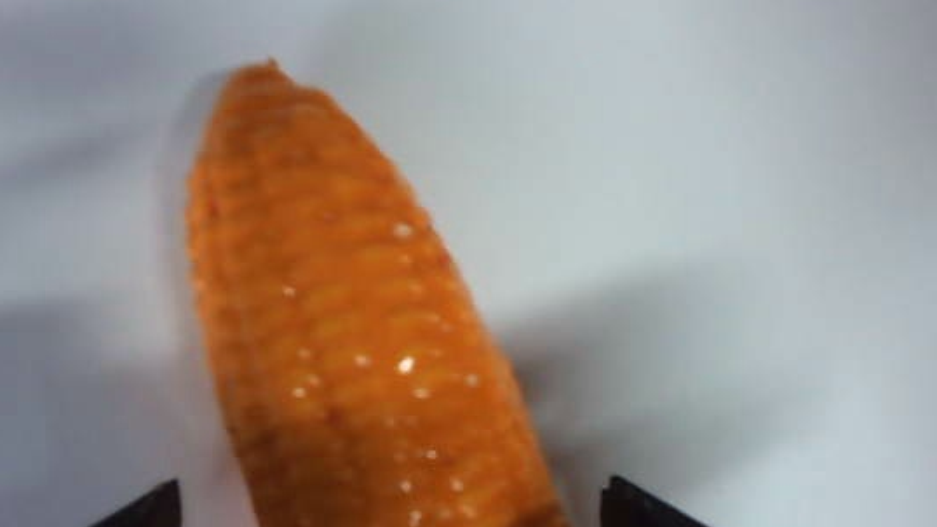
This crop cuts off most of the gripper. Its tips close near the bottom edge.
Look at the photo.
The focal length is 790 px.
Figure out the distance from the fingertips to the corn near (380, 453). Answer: 0.028 metres
